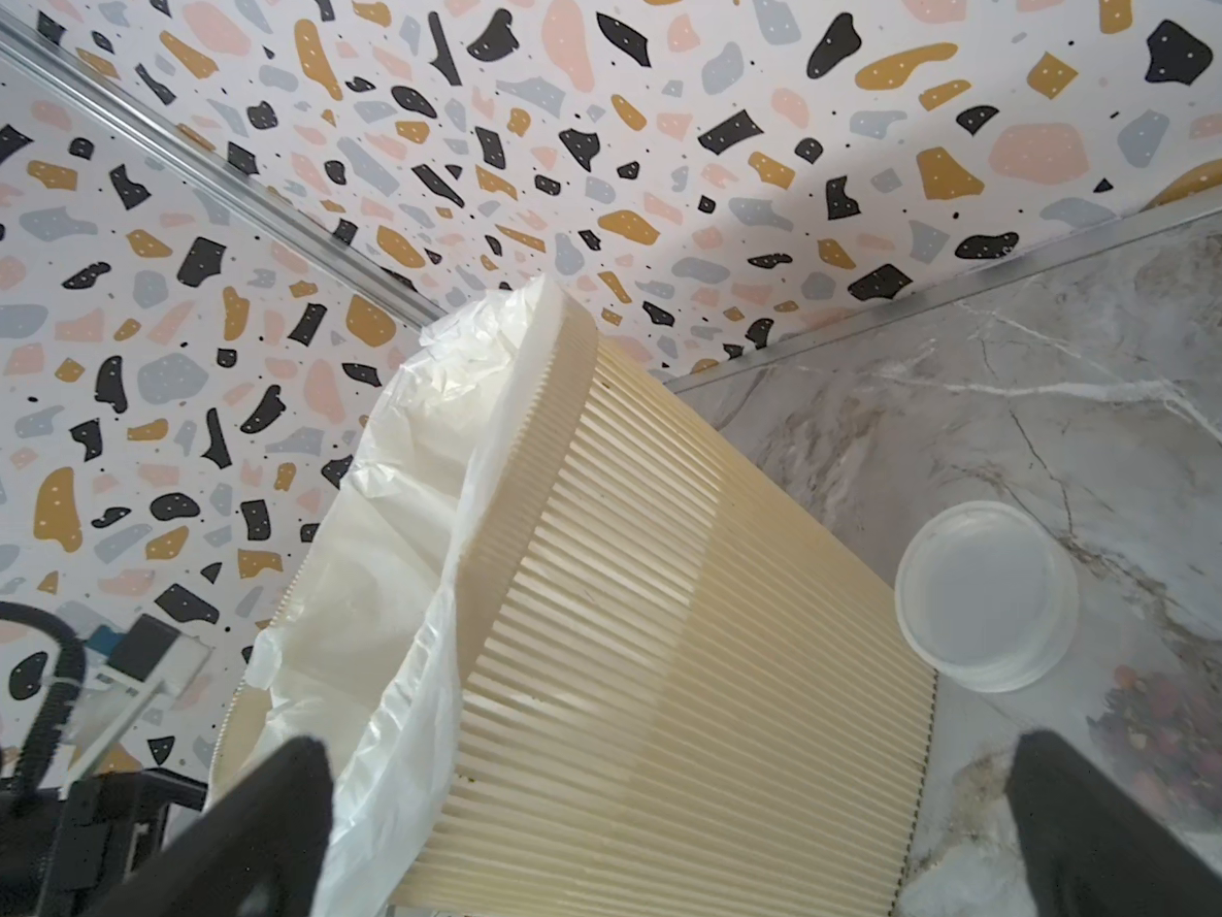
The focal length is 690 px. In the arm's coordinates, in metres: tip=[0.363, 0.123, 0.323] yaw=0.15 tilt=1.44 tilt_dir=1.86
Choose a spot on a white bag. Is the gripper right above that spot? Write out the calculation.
White bag: pixel (353, 669)
Where the gripper would land: below the picture
Gap right in the picture ≈ -0.324 m
Gap up in the picture ≈ 0.175 m
Picture right, in the arm's axes = (cos(yaw), sin(yaw)) = (cos(0.15), sin(0.15)) = (0.989, 0.149)
Picture up, in the arm's axes = (-sin(yaw), cos(yaw)) = (-0.149, 0.989)
Move = gap right * picture right + gap up * picture up = -0.324 * (0.989, 0.149) + 0.175 * (-0.149, 0.989) = (-0.347, 0.125) m
New position = tip + move = (0.363, 0.123) + (-0.347, 0.125) = (0.016, 0.248) m
Distance to move = sqrt((-0.347)^2 + 0.125^2) = 0.369 m
Lined up (within 0.02 m)? 0.369 >= 0.02, so no
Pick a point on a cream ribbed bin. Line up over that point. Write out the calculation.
Cream ribbed bin: pixel (697, 717)
Where the gripper would land: below the picture
Gap right in the picture ≈ -0.123 m
Gap up in the picture ≈ 0.104 m
Picture right, in the arm's axes = (cos(yaw), sin(yaw)) = (cos(0.15), sin(0.15)) = (0.989, 0.149)
Picture up, in the arm's axes = (-sin(yaw), cos(yaw)) = (-0.149, 0.989)
Move = gap right * picture right + gap up * picture up = -0.123 * (0.989, 0.149) + 0.104 * (-0.149, 0.989) = (-0.137, 0.085) m
New position = tip + move = (0.363, 0.123) + (-0.137, 0.085) = (0.226, 0.208) m
Distance to move = sqrt((-0.137)^2 + 0.085^2) = 0.161 m
Lined up before the move (within 0.02 m)? 0.161 >= 0.02, so no
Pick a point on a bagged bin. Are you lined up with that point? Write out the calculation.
Bagged bin: pixel (607, 682)
Where the gripper would land: below the picture
Gap right in the picture ≈ -0.122 m
Gap up in the picture ≈ 0.097 m
Picture right, in the arm's axes = (cos(yaw), sin(yaw)) = (cos(0.15), sin(0.15)) = (0.989, 0.149)
Picture up, in the arm's axes = (-sin(yaw), cos(yaw)) = (-0.149, 0.989)
Move = gap right * picture right + gap up * picture up = -0.122 * (0.989, 0.149) + 0.097 * (-0.149, 0.989) = (-0.135, 0.078) m
New position = tip + move = (0.363, 0.123) + (-0.135, 0.078) = (0.228, 0.201) m
Distance to move = sqrt((-0.135)^2 + 0.078^2) = 0.156 m
Lined up (within 0.02 m)? 0.156 >= 0.02, so no
